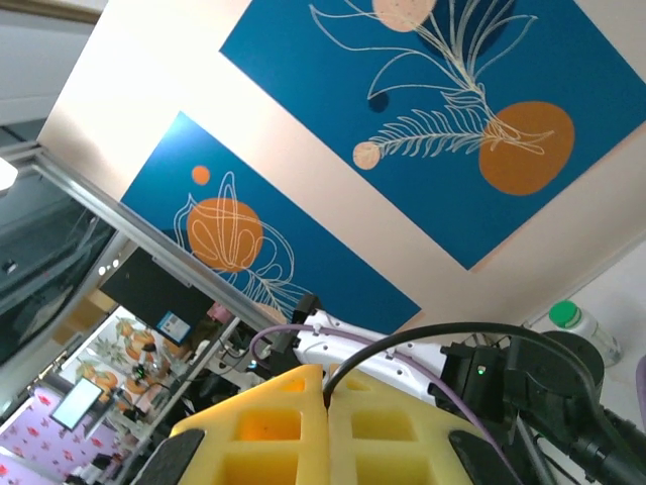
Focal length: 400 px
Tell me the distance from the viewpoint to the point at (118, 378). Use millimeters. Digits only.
3532
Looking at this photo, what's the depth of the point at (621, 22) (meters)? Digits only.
0.601
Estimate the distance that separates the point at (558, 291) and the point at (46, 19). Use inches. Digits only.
111.9
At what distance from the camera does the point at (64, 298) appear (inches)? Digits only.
197.0
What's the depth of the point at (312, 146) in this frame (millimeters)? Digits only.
717
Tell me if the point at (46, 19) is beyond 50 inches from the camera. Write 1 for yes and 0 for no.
1
